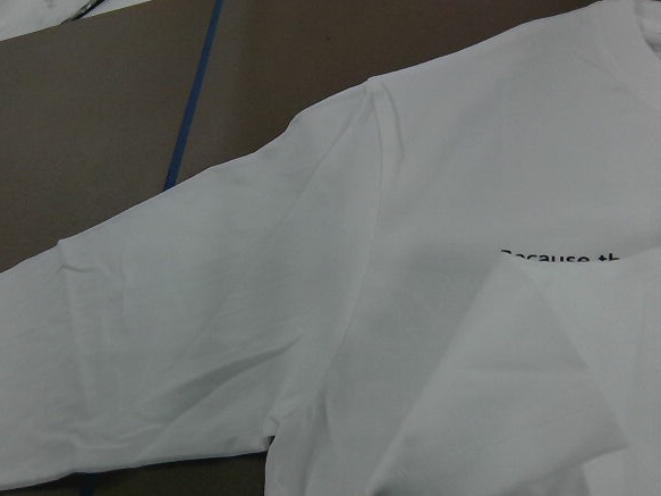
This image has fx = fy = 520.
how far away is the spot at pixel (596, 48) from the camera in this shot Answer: I'd say 34.4 centimetres.
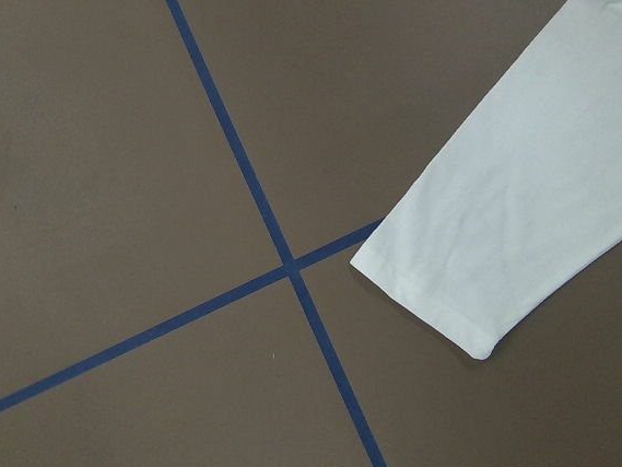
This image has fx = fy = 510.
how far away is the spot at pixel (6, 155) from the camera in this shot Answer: I'd say 47.4 centimetres.
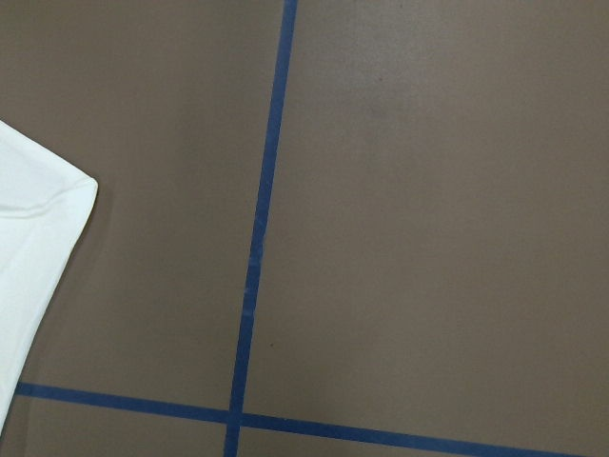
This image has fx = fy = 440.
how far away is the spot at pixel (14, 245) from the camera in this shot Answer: I'd say 33.6 centimetres.
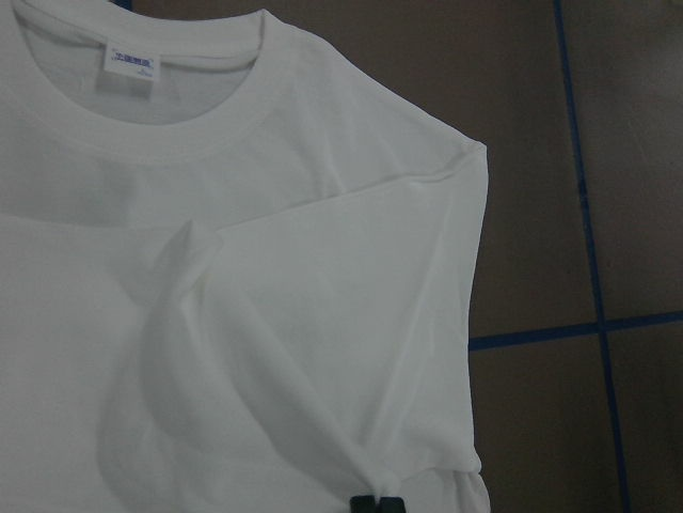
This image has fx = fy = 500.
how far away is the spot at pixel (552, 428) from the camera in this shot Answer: I'd say 40.8 centimetres.
